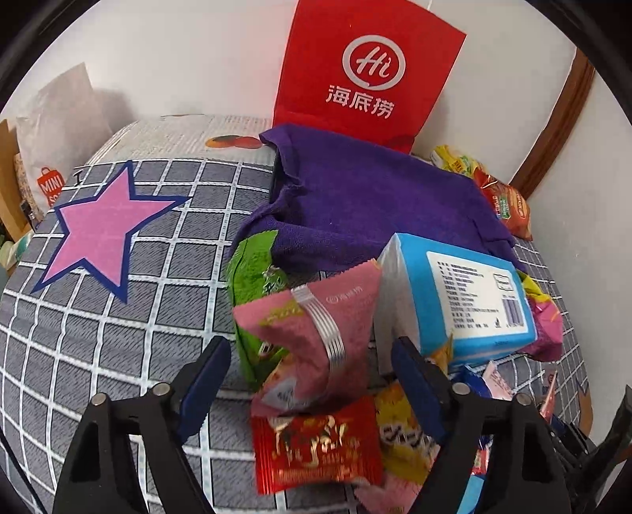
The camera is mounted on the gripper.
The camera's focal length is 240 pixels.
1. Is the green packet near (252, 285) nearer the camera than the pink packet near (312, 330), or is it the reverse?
Closer: the pink packet
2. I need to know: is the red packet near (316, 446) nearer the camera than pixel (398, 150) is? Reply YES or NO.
YES.
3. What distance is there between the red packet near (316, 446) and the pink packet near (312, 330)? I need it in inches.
I'd say 2.6 inches.
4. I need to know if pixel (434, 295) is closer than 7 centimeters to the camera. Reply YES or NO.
NO.
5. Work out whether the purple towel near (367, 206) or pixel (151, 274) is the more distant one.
The purple towel near (367, 206), I'd say.
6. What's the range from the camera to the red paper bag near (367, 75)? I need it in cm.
The red paper bag near (367, 75) sits about 23.4 centimeters away.
